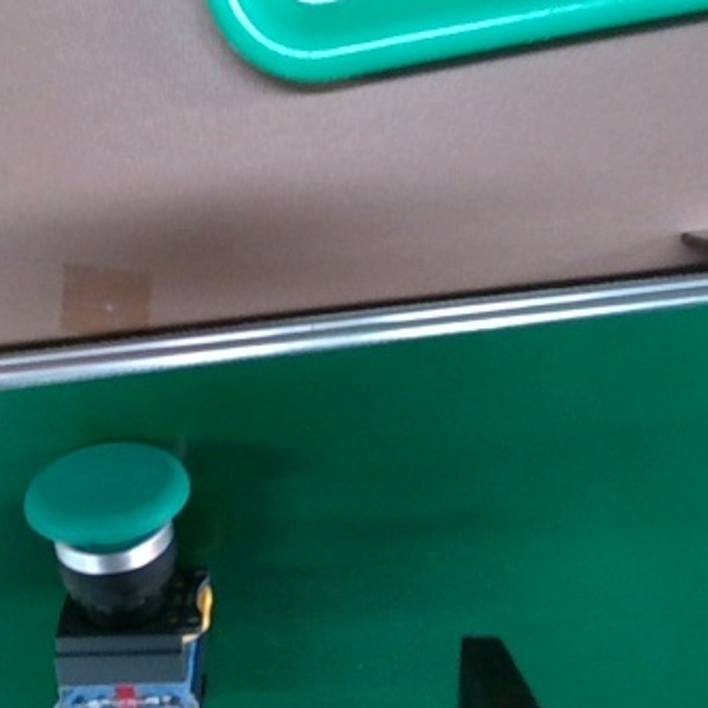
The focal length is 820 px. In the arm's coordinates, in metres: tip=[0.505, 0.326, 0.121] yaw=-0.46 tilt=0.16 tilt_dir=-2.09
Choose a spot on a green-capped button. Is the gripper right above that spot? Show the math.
Green-capped button: pixel (115, 592)
Spot straight below the gripper: (239, 530)
Offset right in the picture ~ -0.028 m
Offset up in the picture ~ -0.003 m
Picture right, in the arm's axes = (cos(yaw), sin(yaw)) = (cos(-0.46), sin(-0.46)) = (0.896, -0.444)
Picture up, in the arm's axes = (-sin(yaw), cos(yaw)) = (0.444, 0.896)
Move = offset right * picture right + offset up * picture up = -0.028 * (0.896, -0.444) + (-0.003) * (0.444, 0.896) = (-0.026, 0.010) m
New position = tip + move = (0.505, 0.326) + (-0.026, 0.010) = (0.479, 0.336) m
Distance to move = sqrt((-0.026)**2 + 0.010**2) = 0.028 m
Lined up (within 0.02 m)? 0.028 >= 0.02, so no
